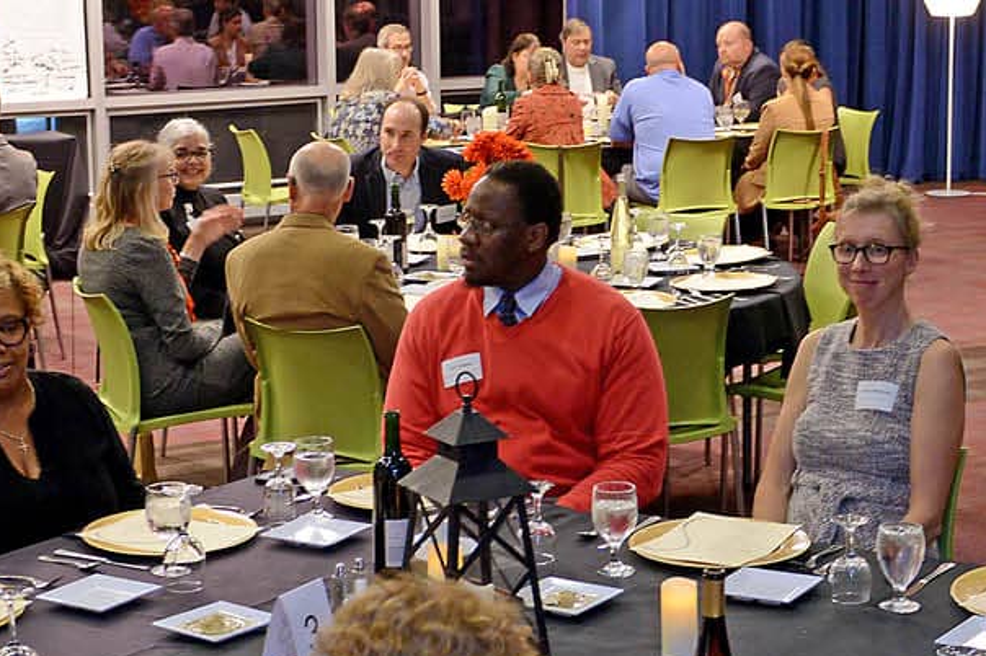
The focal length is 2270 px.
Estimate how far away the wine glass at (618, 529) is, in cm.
351.0
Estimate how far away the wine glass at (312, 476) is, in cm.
383.6
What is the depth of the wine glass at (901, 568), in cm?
326.4
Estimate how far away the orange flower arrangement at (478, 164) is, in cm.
747.3
